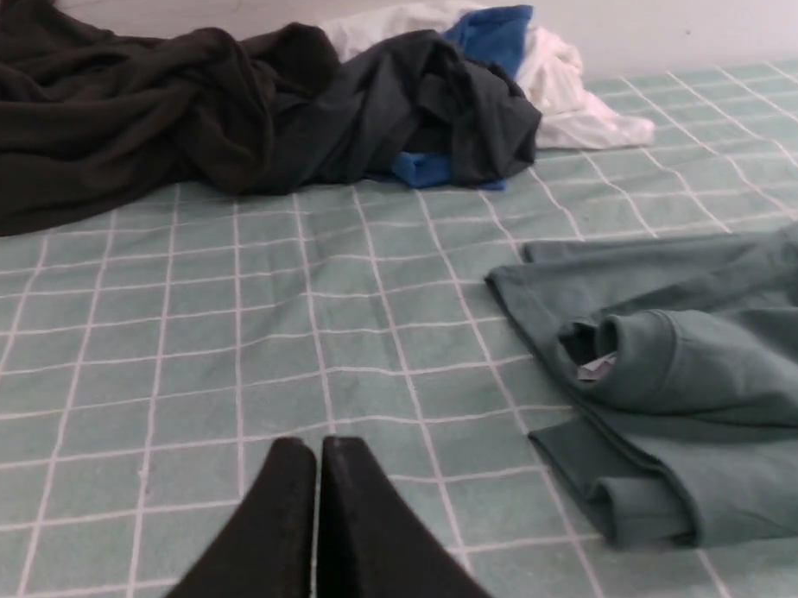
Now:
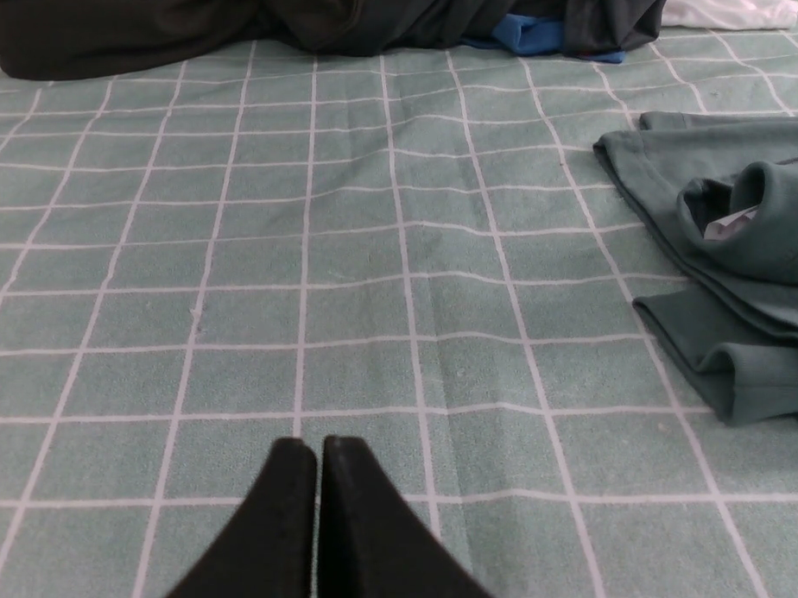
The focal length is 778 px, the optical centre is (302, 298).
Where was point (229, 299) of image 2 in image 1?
[173, 458]
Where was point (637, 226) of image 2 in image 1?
[527, 358]
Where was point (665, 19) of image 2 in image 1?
[540, 143]
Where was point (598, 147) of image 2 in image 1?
[488, 280]
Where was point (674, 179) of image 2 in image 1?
[555, 309]
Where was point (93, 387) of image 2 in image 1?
[52, 561]
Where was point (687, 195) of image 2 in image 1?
[561, 337]
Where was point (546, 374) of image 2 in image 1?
[459, 511]
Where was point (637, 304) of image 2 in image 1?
[531, 437]
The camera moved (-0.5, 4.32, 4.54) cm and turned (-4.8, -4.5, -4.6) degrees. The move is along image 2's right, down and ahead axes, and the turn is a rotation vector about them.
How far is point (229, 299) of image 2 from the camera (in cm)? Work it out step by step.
In image 1: (173, 458)
Lens distortion: small
Without the rotation = (173, 458) rotated by (4.8, 4.5, 4.6) degrees = (227, 382)
Shift in y = 382 - 299 = 83 px
Pixels from centre = 382 - 298 = 84 px
Depth = (focal length * move down - pixels from centre * move ahead) / shift = (778 * 4.32 - 84 * 4.54) / 83 = (3360.96 - 381.36) / 83 = 2979.6 / 83 = 35.9 cm
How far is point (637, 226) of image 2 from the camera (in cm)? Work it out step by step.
In image 1: (527, 358)
Lens distortion: small
Without the rotation = (527, 358) rotated by (4.8, 4.5, 4.6) degrees = (591, 314)
Shift in y = 314 - 226 = 88 px
Pixels from centre = 314 - 298 = 16 px
Depth = (focal length * move down - pixels from centre * move ahead) / shift = (778 * 4.32 - 16 * 4.54) / 88 = (3360.96 - 72.64) / 88 = 3288.32 / 88 = 37.4 cm
